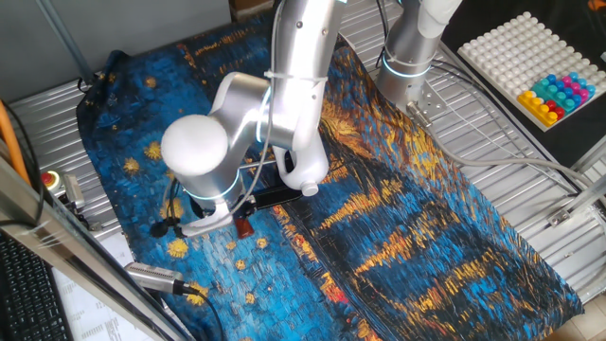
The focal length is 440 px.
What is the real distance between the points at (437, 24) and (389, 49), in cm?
14.6
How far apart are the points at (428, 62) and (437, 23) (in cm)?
13.5
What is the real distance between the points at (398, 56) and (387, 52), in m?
0.040
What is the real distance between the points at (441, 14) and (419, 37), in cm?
7.2
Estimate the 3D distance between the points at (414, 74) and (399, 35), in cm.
12.0
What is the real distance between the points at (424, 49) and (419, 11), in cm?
12.3
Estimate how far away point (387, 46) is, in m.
1.091
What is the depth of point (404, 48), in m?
1.039
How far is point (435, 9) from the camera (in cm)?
91.4
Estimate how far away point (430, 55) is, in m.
1.063
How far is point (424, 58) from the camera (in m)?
1.059
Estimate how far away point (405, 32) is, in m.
1.007
